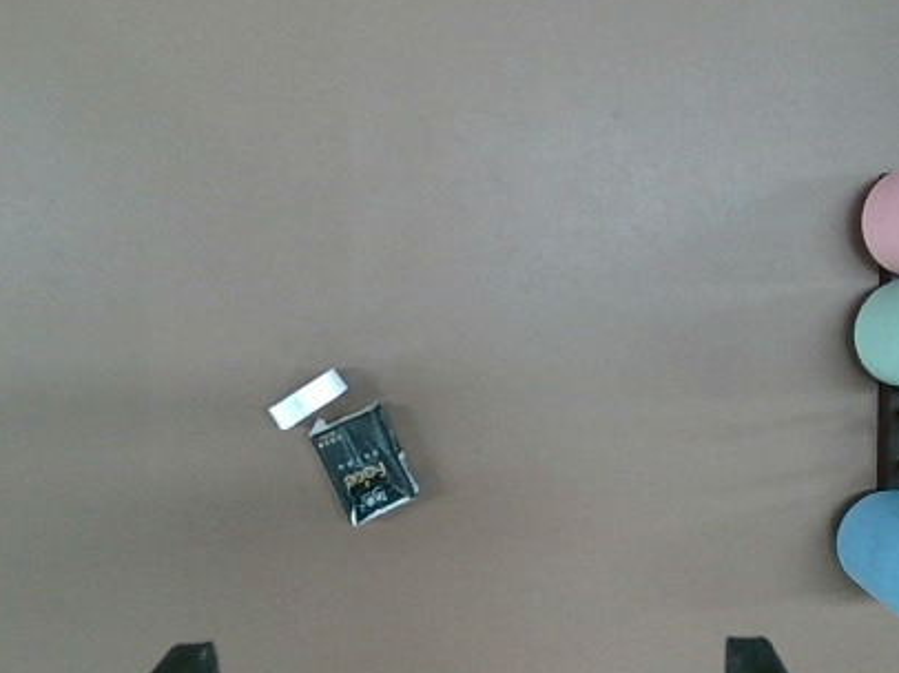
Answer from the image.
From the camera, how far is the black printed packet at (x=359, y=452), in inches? 23.9 in
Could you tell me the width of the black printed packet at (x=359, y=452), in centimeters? 5.4 cm
